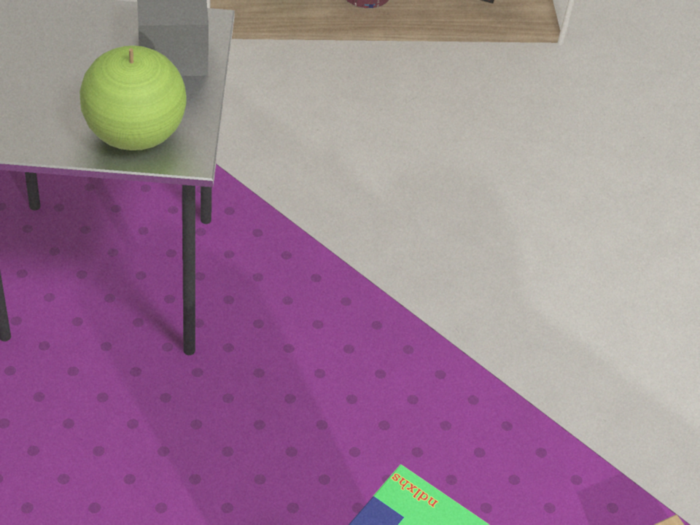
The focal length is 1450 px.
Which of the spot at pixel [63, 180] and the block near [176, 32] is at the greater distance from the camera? The spot at pixel [63, 180].
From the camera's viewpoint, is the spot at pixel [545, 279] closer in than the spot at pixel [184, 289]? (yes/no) No.
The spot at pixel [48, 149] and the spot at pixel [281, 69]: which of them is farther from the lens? The spot at pixel [281, 69].
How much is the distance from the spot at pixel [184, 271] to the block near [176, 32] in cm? 16.9 cm.
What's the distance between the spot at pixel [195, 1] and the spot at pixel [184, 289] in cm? 20.3 cm.
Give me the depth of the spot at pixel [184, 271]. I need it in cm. 100.2 cm.
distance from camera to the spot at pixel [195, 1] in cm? 94.6 cm.
